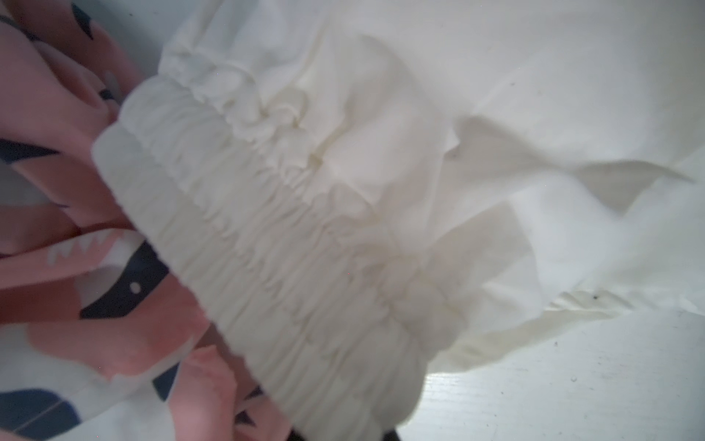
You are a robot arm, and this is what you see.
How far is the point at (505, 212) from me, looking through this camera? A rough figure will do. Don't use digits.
four inches
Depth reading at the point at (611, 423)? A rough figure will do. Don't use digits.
six inches
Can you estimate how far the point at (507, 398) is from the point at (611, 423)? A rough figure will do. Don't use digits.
three inches
